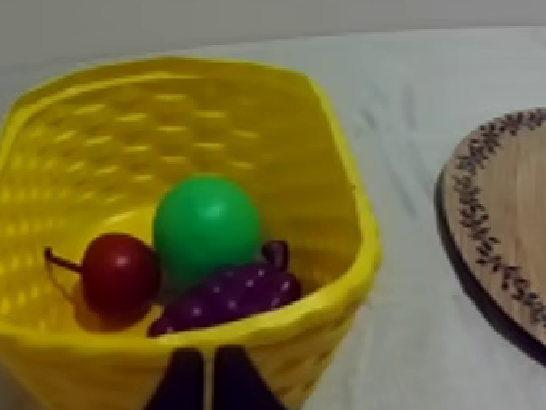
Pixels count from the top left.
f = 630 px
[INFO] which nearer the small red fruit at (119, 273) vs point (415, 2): small red fruit at (119, 273)
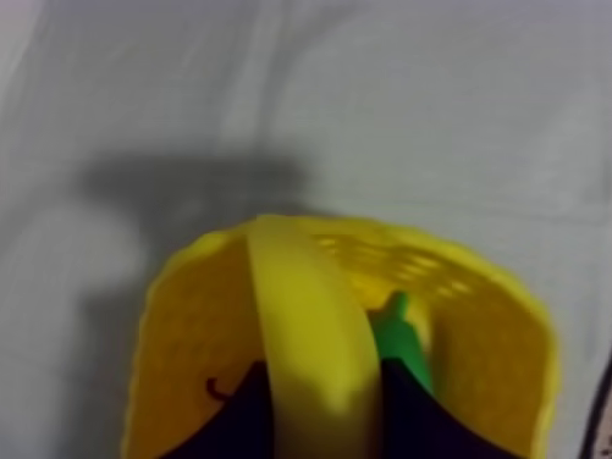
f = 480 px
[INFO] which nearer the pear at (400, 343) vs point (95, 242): pear at (400, 343)
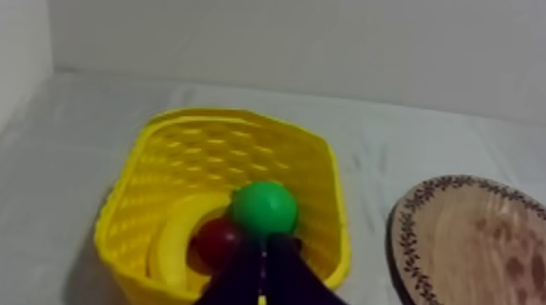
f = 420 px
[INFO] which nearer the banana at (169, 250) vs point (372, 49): banana at (169, 250)
